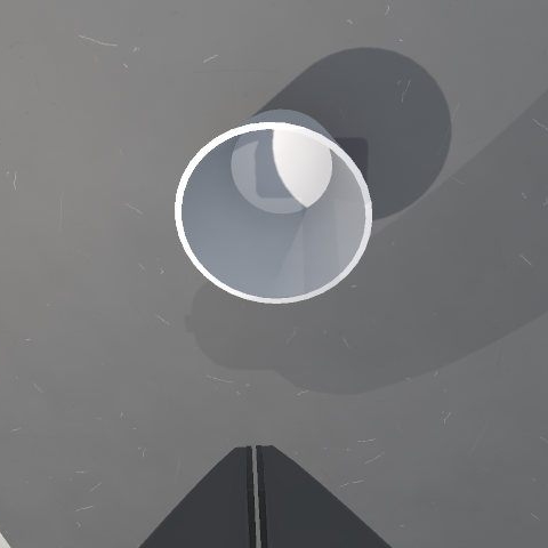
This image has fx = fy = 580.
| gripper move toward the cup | right by 1 in, up by 2 in, forward by 8 in |
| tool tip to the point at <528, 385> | 12 in |
